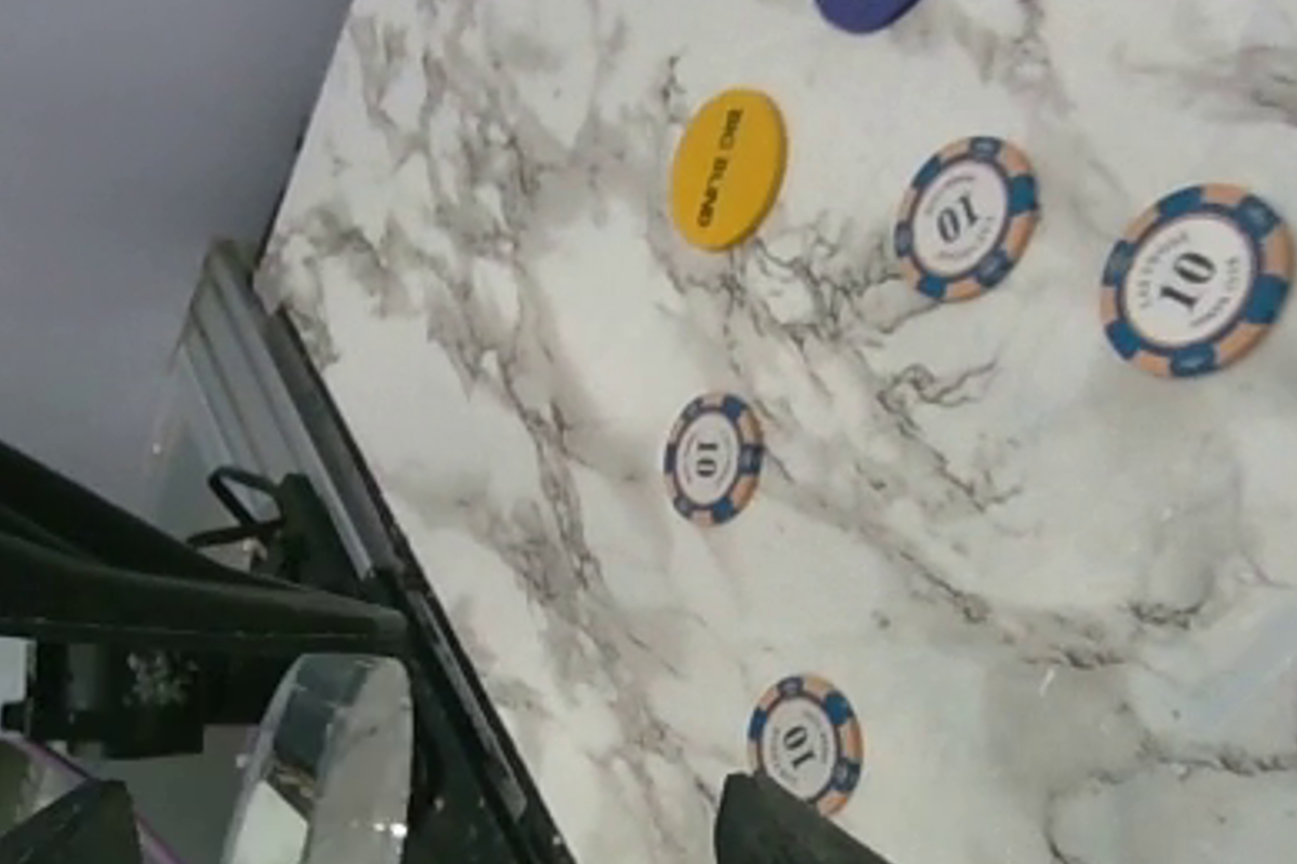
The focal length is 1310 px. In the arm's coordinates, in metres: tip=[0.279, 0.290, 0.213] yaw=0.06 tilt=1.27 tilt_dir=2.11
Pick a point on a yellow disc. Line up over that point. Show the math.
Yellow disc: pixel (728, 165)
Going straight down, the gripper lands at: (1288, 792)
Offset right in the picture ≈ -0.138 m
Offset up in the picture ≈ 0.190 m
Picture right, in the arm's axes = (cos(yaw), sin(yaw)) = (cos(0.06), sin(0.06)) = (0.998, 0.060)
Picture up, in the arm's axes = (-sin(yaw), cos(yaw)) = (-0.060, 0.998)
Move = offset right × picture right + offset up × picture up = -0.138 × (0.998, 0.060) + 0.190 × (-0.060, 0.998) = (-0.149, 0.181) m
New position = tip + move = (0.279, 0.290) + (-0.149, 0.181) = (0.130, 0.471) m
Length of the move = √((-0.149)² + 0.181²) = 0.234 m
Lined up before moving (within 0.02 m)? 0.234 ≥ 0.02, so no
